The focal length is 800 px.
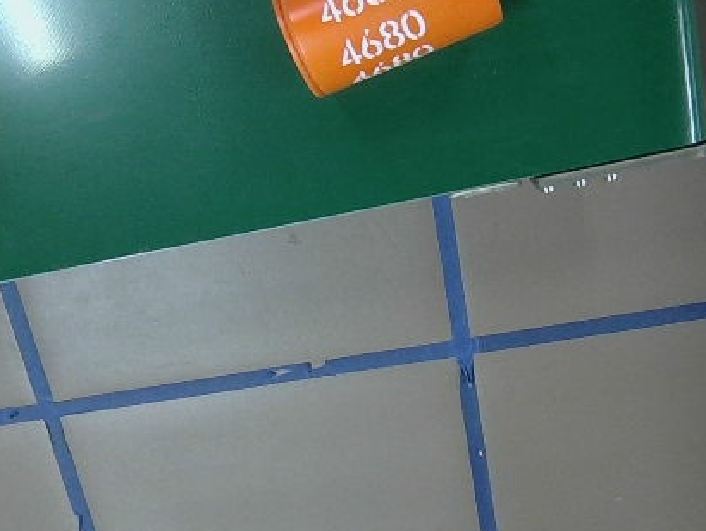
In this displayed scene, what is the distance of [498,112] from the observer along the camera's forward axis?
345mm

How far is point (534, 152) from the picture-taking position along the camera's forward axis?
0.346 metres

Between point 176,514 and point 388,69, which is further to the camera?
point 176,514

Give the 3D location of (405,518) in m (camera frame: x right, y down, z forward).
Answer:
(0.032, 0.155, 0.487)

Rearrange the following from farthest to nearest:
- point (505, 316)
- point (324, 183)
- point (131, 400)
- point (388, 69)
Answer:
point (131, 400) → point (505, 316) → point (324, 183) → point (388, 69)

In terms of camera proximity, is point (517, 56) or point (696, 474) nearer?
point (517, 56)

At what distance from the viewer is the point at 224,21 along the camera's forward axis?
1.139 ft

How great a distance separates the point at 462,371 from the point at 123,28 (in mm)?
251

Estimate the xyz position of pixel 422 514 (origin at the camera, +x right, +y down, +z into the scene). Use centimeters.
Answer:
(4.3, 15.2, 48.5)

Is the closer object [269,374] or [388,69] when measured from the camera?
[388,69]

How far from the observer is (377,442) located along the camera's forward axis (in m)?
0.473

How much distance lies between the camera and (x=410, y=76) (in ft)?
1.134

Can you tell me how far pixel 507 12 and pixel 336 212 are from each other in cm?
11.3

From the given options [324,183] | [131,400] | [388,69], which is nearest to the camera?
[388,69]

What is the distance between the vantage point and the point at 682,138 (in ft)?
1.112

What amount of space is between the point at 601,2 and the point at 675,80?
0.149 feet

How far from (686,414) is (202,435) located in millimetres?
285

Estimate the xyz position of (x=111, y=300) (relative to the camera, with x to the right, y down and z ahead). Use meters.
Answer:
(-0.136, 0.020, 0.461)

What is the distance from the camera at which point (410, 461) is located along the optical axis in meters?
0.475

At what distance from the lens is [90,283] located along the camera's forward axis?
459 millimetres

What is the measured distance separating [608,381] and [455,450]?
9.8 cm

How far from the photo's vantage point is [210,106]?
1.166ft

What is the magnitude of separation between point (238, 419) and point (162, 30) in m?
0.230
